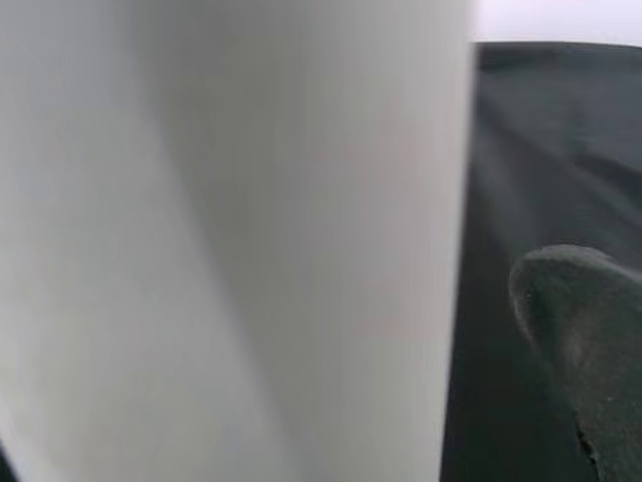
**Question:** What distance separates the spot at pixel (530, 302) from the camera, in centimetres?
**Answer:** About 8.4cm

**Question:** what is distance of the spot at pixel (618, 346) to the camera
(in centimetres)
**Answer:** About 7.2cm

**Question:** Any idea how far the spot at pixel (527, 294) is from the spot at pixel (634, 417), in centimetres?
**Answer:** About 2.4cm

